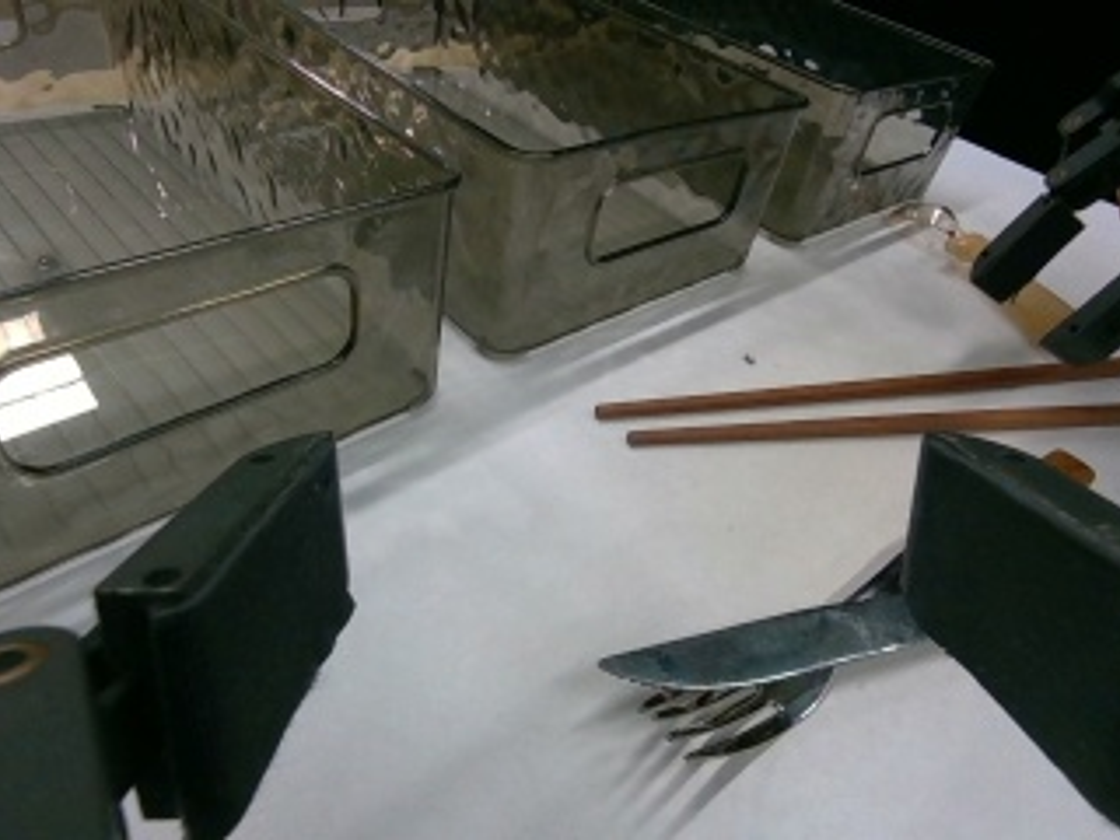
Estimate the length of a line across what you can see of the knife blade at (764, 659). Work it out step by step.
Physical size ≈ 1.5 cm
Opposite edges: (755, 620), (770, 682)
Size in the image = sqrt((770 - 755)^2 + (682 - 620)^2) = 64 px
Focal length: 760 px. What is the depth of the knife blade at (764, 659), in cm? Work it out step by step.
Depth = focal length * physical size / size in the image = 760 * 1.5 / 64 = 17.8 cm
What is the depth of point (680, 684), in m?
0.176
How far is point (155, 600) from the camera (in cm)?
6.2
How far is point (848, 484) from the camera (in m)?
0.251
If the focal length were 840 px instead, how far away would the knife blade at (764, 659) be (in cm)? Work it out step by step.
Depth = focal length * physical size / size in the image = 840 * 1.5 / 64 = 19.7 cm
